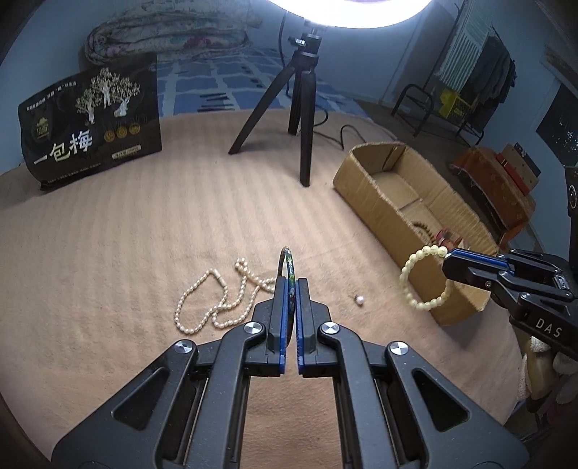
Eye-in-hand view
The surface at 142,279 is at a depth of 173 mm.
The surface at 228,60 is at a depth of 681 mm.
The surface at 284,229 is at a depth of 247 mm.
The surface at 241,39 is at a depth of 660 mm.
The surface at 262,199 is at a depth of 267 mm.
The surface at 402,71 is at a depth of 1463 mm.
